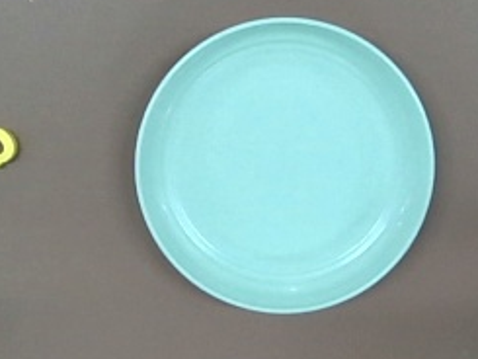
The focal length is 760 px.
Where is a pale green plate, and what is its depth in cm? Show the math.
Location: (283, 153)
Opposite edges: (138, 178), (431, 152)
Span in pixels = √((431 − 138)² + (178 − 152)²) = 294 px
Physical span ≈ 19.6 cm
Distance = focal length × physical span / span in pixels = 760 × 19.6 / 294 = 50.7 cm
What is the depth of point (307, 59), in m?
0.500
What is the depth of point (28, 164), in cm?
52.5
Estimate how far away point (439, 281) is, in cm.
54.5
